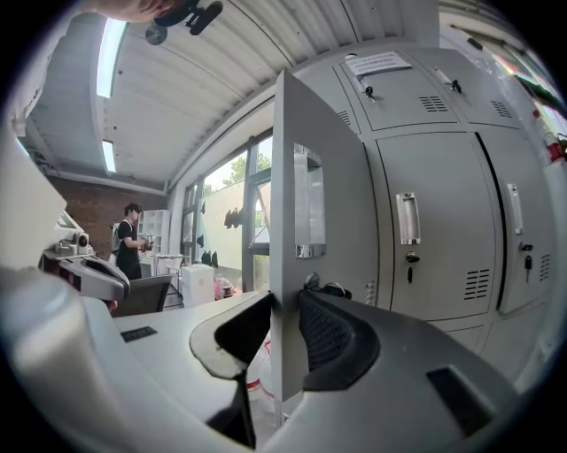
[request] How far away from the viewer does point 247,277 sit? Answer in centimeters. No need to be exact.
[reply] 140
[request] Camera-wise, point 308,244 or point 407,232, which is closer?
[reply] point 308,244
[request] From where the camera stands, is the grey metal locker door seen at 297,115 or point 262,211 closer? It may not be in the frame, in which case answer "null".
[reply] grey metal locker door seen at 297,115
